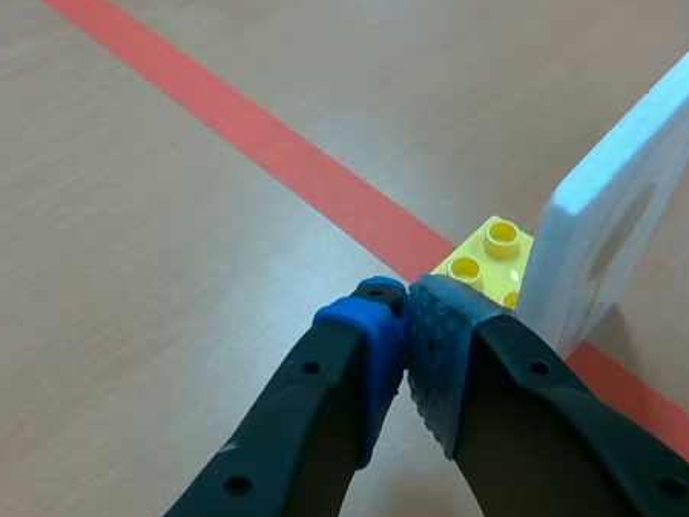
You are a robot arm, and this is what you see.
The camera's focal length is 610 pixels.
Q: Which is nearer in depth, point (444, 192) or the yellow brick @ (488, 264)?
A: the yellow brick @ (488, 264)
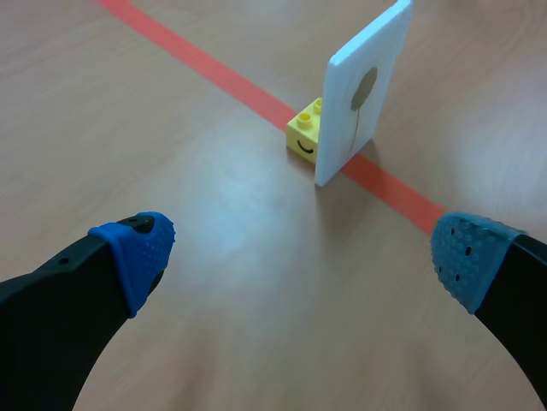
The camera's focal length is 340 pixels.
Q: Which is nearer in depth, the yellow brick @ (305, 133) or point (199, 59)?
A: the yellow brick @ (305, 133)
